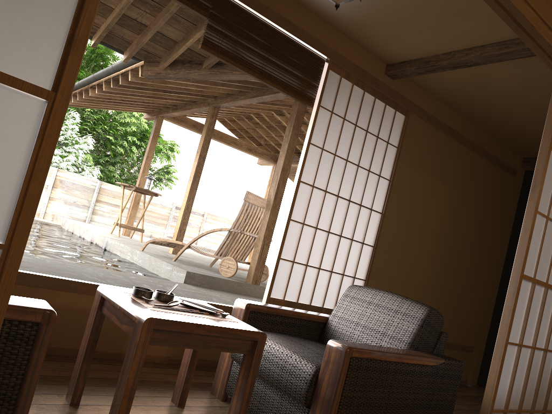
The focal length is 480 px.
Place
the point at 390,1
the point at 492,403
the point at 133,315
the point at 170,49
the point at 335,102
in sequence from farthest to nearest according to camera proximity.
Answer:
the point at 170,49
the point at 335,102
the point at 390,1
the point at 492,403
the point at 133,315

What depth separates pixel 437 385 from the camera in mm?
2347

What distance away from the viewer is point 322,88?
136 inches

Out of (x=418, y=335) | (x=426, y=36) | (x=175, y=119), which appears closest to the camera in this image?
(x=418, y=335)

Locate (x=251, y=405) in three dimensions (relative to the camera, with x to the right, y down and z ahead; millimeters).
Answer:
(-119, 912, 2312)

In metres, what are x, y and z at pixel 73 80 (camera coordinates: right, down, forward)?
(-0.39, -0.26, 0.92)

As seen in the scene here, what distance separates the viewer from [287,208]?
342 centimetres

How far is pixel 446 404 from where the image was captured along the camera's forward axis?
2409 mm

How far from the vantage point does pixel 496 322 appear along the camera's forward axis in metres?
5.16

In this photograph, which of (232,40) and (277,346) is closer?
(277,346)

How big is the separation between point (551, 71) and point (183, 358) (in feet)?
9.94

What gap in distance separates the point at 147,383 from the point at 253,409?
23.4 inches

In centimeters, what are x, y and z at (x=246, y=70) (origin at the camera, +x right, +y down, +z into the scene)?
(-20, -96, 314)

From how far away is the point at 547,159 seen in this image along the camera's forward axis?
2.10 meters

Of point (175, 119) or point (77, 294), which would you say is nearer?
point (77, 294)

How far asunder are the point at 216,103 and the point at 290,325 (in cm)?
394

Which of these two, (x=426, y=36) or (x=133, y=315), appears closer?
(x=133, y=315)

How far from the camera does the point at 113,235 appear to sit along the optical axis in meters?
6.54

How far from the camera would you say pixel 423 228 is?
435 cm

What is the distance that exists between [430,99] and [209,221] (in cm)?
647

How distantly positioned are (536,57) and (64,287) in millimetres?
3227

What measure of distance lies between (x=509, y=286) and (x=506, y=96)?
7.59ft

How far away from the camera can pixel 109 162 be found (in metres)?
16.7
